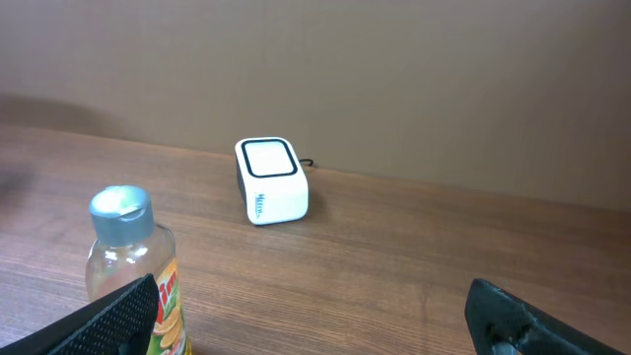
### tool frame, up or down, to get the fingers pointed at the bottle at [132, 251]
Go down.

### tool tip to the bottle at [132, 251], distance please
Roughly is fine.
The gap is 14 cm.

